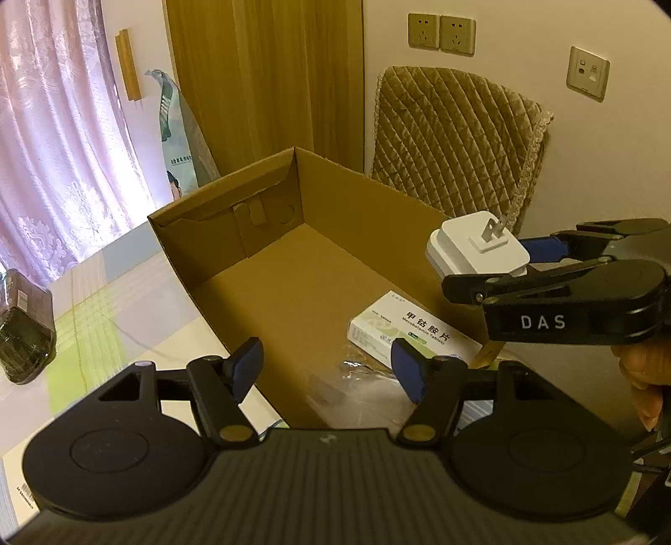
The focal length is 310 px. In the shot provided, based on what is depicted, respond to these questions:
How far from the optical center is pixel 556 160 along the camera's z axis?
1.634 feet

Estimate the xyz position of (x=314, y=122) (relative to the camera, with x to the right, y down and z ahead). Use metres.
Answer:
(-0.035, -0.356, 0.711)

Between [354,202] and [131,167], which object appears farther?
[131,167]

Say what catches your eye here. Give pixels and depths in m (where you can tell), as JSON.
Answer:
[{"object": "dark wrapped package", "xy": [25, 331]}, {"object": "open cardboard box", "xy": [269, 201], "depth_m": 0.407}, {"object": "white medicine box", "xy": [413, 331], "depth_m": 0.296}, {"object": "crumpled clear plastic wrapper", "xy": [357, 386]}, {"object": "quilted cover", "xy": [457, 138], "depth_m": 0.593}, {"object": "white plug adapter", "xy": [478, 245], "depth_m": 0.185}]

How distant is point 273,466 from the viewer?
5.0cm

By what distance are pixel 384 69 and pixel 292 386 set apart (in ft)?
2.345

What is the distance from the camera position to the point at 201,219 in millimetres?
348

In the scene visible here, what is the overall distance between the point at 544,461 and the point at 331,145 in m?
0.839

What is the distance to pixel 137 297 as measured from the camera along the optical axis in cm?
38.7

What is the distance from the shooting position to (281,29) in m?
0.505

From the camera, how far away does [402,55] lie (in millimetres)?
622

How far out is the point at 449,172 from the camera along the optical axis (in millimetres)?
648

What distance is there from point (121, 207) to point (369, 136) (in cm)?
109.6

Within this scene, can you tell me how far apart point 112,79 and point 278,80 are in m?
0.834

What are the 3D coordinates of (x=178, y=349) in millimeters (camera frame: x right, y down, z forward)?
(-175, 97, 328)

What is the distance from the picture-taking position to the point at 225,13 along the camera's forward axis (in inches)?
16.04

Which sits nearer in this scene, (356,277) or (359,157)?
(356,277)

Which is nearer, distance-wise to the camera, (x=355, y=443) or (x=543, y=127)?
(x=355, y=443)
